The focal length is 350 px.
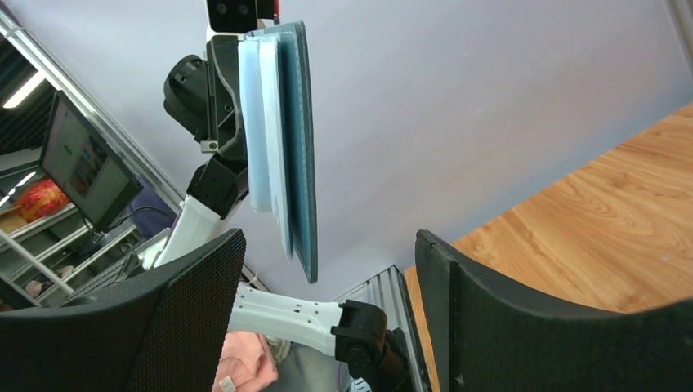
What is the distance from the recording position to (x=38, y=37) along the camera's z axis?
67.2 centimetres

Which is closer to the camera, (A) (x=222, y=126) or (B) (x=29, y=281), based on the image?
(A) (x=222, y=126)

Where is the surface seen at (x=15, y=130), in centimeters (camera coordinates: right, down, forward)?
(-342.5, -66.6, 364.3)

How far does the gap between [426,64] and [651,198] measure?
1.413 ft

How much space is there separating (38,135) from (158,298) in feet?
17.005

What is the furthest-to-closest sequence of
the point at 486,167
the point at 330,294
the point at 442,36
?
the point at 330,294 > the point at 486,167 > the point at 442,36

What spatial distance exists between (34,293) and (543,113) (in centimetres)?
459.5

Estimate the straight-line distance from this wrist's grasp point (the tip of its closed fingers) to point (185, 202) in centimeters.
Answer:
33.6

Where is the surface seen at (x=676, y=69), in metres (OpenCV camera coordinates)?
(0.642, -0.241, 0.673)

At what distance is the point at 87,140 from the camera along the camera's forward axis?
615mm

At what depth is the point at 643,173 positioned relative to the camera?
586 mm

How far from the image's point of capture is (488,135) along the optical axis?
2.379 feet

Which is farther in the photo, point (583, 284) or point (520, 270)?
point (520, 270)

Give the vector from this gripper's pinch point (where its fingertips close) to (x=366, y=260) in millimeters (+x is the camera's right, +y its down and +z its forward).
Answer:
(61, 140, 688)

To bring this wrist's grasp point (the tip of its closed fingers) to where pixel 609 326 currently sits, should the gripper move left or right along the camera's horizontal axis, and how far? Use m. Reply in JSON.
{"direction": "right", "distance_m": 0.039}

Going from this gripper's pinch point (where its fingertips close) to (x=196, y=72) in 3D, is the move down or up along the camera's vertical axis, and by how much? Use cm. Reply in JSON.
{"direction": "up", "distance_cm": 14.6}

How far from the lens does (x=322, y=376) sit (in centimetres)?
67.6

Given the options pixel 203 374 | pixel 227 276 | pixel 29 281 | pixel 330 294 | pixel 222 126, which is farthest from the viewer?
pixel 29 281

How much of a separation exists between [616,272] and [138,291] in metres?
0.582

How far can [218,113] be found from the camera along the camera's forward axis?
0.302 m

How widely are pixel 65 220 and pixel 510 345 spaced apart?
16.255 ft

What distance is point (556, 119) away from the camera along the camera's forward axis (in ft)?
2.333

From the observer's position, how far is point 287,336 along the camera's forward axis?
0.525 metres

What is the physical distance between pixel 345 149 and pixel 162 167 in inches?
15.75

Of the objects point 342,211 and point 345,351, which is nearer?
point 345,351

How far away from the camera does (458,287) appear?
9.6 cm

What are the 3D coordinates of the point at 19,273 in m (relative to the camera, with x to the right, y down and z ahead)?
(-3.173, 0.777, 3.409)
